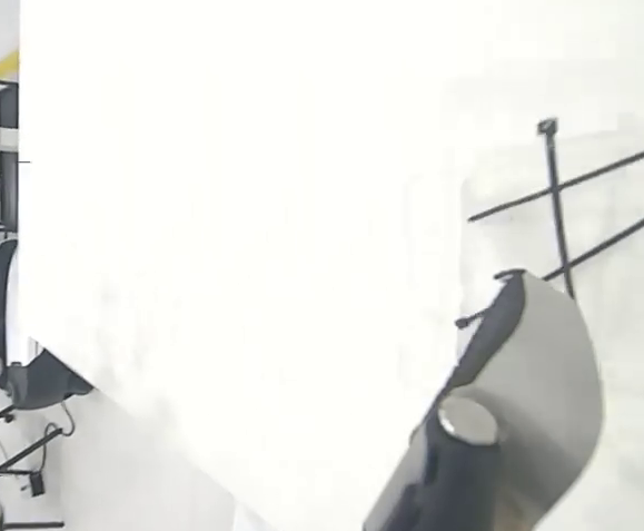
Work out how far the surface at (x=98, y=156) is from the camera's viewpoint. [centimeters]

about 48.5 cm

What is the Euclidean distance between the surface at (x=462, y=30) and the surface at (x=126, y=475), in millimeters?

about 2175 mm

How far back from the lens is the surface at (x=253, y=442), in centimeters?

about 35.1 cm

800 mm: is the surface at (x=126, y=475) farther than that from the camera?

yep

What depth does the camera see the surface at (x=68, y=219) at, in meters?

about 0.543 m

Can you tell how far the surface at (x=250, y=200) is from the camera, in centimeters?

about 34.3 cm

